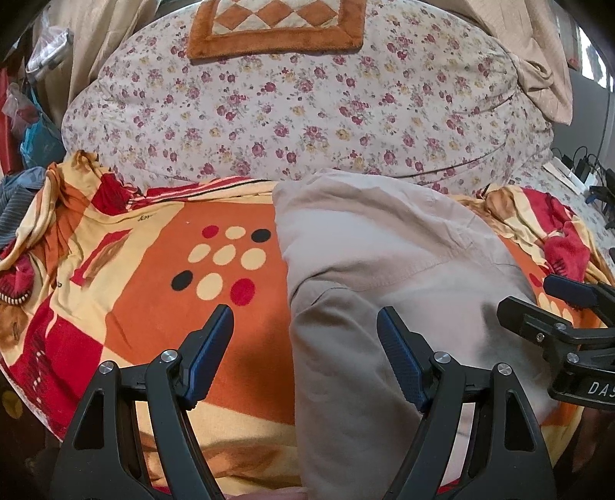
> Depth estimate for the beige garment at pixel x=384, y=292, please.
The camera is separated from the beige garment at pixel x=384, y=292 by 16.4 cm.
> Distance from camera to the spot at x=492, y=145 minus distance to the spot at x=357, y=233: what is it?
Subtracting the depth of the spot at x=357, y=233 from that of the spot at x=492, y=145 gives 20.4 cm.
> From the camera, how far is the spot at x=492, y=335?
The spot at x=492, y=335 has a depth from the camera of 11.8 cm.
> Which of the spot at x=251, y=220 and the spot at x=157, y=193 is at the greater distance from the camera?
Of the pair the spot at x=251, y=220 and the spot at x=157, y=193, the one farther out is the spot at x=157, y=193.
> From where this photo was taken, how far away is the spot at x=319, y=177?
In this image, the depth of the spot at x=319, y=177 is roughly 24.3 cm.
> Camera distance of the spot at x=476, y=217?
The camera is separated from the spot at x=476, y=217 by 20.0 cm.
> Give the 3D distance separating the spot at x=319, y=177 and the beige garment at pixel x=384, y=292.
The distance from the spot at x=319, y=177 to the beige garment at pixel x=384, y=292 is 14.0 cm.
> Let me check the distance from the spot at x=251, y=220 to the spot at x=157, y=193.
A string stretched from the spot at x=251, y=220 to the spot at x=157, y=193 would measure 25.1 cm.
